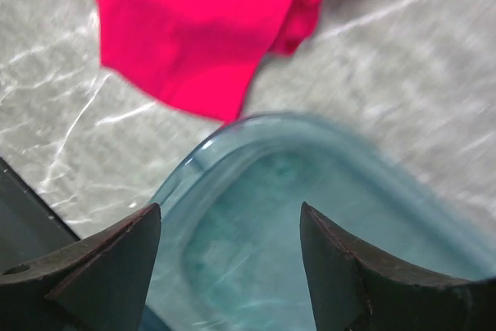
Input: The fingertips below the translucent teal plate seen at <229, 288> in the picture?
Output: No
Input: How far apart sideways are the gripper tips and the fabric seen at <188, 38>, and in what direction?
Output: Left by 3.3 cm
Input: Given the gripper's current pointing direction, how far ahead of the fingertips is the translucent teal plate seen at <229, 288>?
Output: 3.6 cm
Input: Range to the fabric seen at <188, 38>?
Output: 23.0 cm
